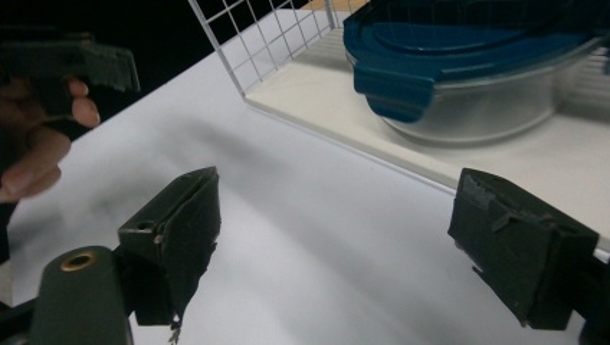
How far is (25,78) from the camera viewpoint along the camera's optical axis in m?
0.195

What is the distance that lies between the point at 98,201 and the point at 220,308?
20.7 centimetres

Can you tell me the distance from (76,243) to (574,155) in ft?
1.245

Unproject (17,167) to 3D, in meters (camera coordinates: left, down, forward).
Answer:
(0.204, -0.003, 0.221)

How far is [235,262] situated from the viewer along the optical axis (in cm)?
21.5

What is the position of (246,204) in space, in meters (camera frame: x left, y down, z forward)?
(0.046, 0.026, 0.250)

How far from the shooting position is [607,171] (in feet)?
0.535

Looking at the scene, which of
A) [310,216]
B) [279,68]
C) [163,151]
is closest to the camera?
[310,216]

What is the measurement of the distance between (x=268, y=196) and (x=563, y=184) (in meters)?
0.187

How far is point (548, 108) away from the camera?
18.6cm

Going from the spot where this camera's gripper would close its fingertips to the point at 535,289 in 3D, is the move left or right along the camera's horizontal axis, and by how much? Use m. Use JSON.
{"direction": "right", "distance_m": 0.041}

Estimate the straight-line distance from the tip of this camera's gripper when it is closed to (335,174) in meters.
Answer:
0.131

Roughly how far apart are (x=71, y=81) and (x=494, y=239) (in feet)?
0.869

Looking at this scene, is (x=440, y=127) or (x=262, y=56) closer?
(x=440, y=127)

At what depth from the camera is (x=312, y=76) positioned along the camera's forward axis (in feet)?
1.083

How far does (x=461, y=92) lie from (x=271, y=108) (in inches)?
7.67

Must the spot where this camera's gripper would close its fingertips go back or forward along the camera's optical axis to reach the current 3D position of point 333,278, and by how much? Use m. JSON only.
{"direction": "forward", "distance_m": 0.072}

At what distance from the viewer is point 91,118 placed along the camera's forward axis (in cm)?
23.0

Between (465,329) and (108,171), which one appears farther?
(108,171)

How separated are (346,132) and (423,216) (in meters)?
0.092

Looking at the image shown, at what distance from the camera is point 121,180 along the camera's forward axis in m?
0.331

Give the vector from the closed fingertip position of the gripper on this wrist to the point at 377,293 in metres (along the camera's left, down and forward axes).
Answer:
(-0.031, 0.060, 0.058)

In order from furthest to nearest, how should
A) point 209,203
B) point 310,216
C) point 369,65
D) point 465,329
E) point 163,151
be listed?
1. point 163,151
2. point 310,216
3. point 369,65
4. point 465,329
5. point 209,203

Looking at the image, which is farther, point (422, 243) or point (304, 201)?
point (304, 201)

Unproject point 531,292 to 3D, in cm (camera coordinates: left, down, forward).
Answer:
(-4.9, 2.6, 6.7)

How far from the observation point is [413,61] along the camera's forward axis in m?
0.168

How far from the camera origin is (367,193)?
22.0cm
